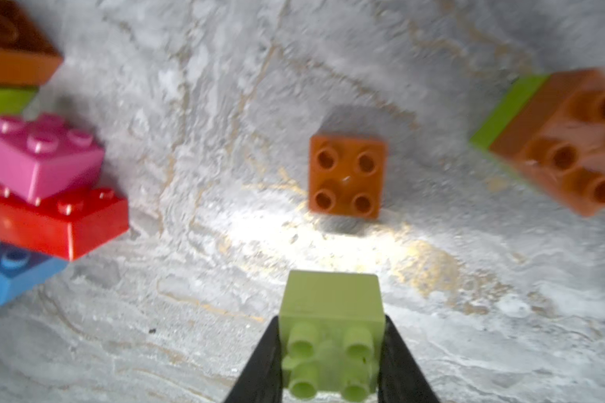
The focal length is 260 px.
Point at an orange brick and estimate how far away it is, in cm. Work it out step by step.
Location: (348, 175)
Endpoints: (343, 215), (350, 136)
Size in the image = √((350 − 343)² + (215 − 136)²) = 79 px
Real size ≈ 3.1 cm
Distance from the camera = focal length × real size / size in the image = 260 × 3.1 / 79 = 10.2 cm
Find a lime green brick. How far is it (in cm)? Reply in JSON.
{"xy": [330, 301], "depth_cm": 8.7}
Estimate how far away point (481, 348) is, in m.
0.147
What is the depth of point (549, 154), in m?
0.077
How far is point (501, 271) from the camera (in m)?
0.133
